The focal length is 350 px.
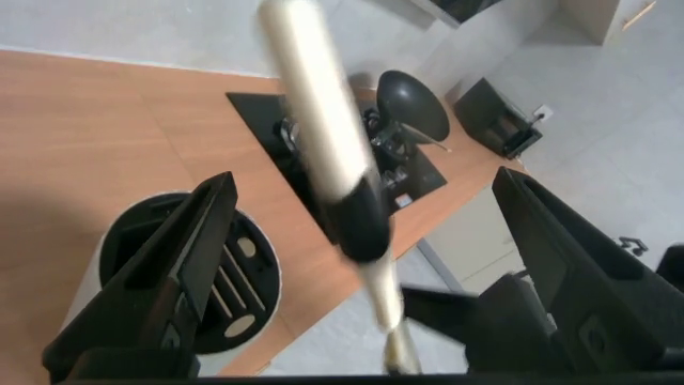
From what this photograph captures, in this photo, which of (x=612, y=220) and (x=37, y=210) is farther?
(x=612, y=220)

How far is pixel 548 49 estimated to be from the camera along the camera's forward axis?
71.08 inches

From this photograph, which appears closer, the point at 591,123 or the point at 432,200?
the point at 432,200

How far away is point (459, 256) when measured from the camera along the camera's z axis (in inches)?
79.81

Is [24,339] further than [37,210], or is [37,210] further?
[37,210]

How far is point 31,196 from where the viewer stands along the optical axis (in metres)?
0.404

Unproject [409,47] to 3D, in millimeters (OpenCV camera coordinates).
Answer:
(239, -519, 1191)

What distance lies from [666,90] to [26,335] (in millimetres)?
2198

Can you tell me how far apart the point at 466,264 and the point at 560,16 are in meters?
1.400

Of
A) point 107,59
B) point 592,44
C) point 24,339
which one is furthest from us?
point 592,44

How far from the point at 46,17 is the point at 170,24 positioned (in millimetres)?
182

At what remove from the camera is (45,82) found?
19.52 inches

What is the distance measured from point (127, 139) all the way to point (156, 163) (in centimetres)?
5.5

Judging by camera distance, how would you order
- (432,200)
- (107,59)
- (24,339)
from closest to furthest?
(24,339) < (107,59) < (432,200)

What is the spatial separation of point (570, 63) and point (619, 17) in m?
0.412

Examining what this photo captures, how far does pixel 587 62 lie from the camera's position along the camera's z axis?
173.4cm

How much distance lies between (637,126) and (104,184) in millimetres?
2158

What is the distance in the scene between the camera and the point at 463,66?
65.89 inches

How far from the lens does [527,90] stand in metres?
1.900

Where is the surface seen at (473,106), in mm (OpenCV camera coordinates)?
(695, -477, 1798)

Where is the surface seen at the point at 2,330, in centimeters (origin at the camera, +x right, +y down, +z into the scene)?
(-32.0, 12.6, 32.4)

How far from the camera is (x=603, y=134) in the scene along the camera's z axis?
1728 millimetres

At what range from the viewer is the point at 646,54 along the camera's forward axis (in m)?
1.599
